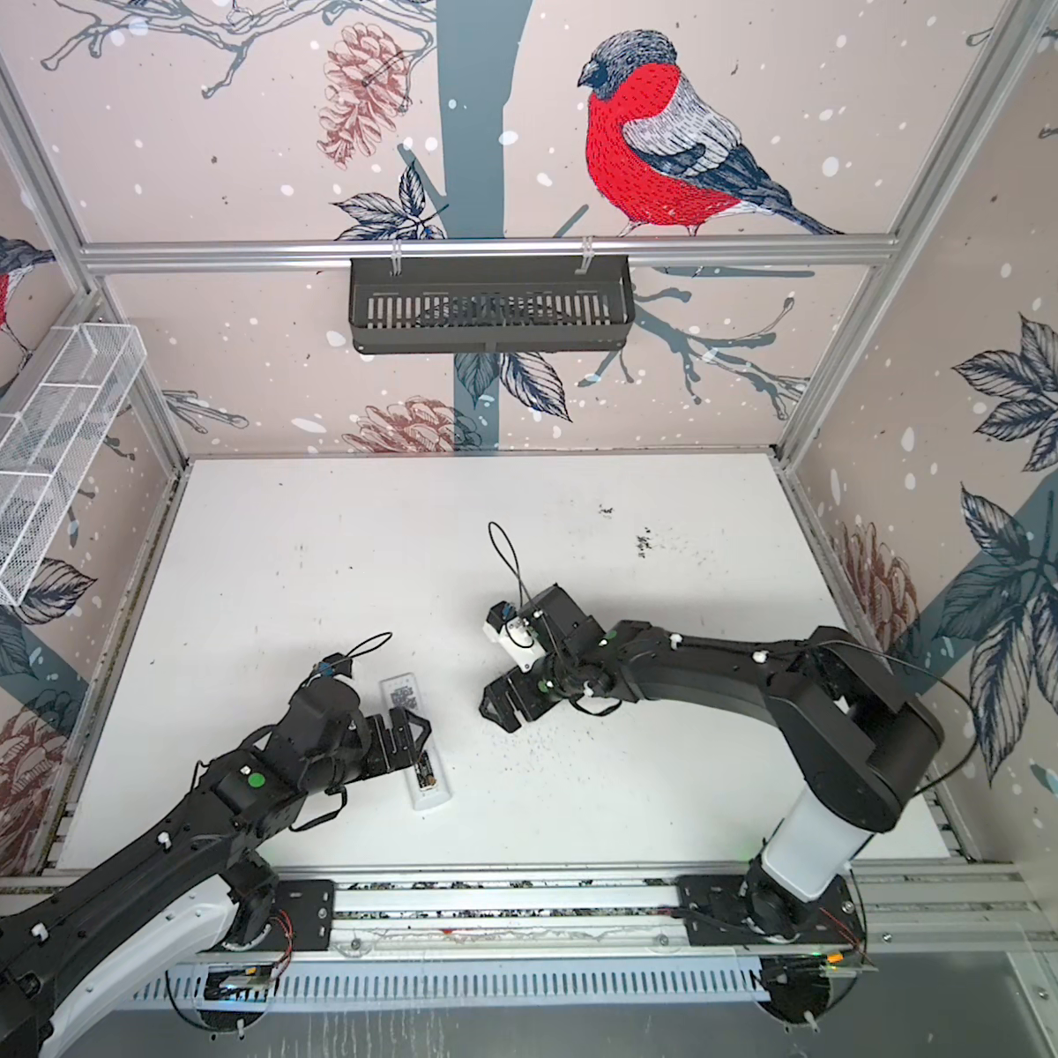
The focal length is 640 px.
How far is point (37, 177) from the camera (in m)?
0.865
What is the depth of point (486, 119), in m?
0.866
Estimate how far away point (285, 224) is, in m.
0.939
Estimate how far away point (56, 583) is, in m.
0.939
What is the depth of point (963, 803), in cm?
85.7
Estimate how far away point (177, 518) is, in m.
1.177
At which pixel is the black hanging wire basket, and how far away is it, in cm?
(395, 303), 97.9 cm
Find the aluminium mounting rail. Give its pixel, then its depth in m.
(967, 912), 0.750 m
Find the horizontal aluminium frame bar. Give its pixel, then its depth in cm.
(827, 253), 95.9 cm
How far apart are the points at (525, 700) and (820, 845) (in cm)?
33.7
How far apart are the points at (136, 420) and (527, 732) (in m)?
0.880
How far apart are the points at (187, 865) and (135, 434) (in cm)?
86.8
